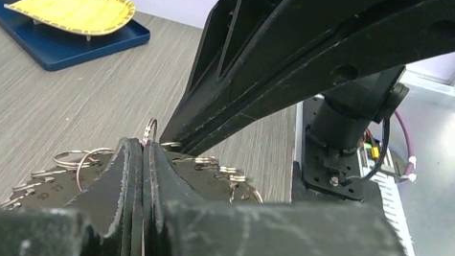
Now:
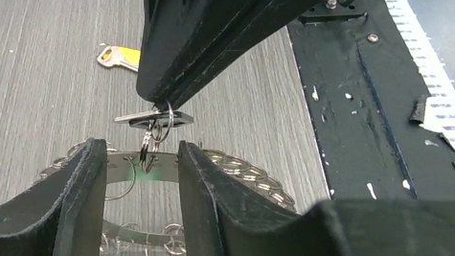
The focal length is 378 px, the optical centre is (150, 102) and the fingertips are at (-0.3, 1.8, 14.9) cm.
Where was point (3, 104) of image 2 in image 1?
[43, 154]
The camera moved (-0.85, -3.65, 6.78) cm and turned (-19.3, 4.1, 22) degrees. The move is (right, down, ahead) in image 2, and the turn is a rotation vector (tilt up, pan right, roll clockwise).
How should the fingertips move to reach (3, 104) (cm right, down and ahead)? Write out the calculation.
Same point in image 1: (43, 154)
Lens distortion: small
With the camera's turn undone = (43, 154) rotated by (19.3, -4.1, -22) degrees = (18, 71)
Shift in y = 71 - 104 = -33 px
Pixels from centre = 71 - 102 = -31 px
Depth = (focal length * move down - pixels from centre * move ahead) / shift = (378 * (-3.65) - (-31) * 6.78) / (-33) = (-1379.7 - (-210.18)) / (-33) = -1169.52 / (-33) = 35.4 cm
Right of the camera = (x - centre x) * depth / focal length = (3 - 150) * 35.4 / 378 = -13.8 cm
Down from the camera = (y - centre y) * depth / focal length = (104 - 102) * 35.4 / 378 = 0.2 cm
From the fingertips = (right, down, depth) - fingertips = (-13.8, 0.2, 35.4) - (-0.3, 1.8, 14.9) = (-13.5, -1.6, 20.5) cm
Between the fingers? no
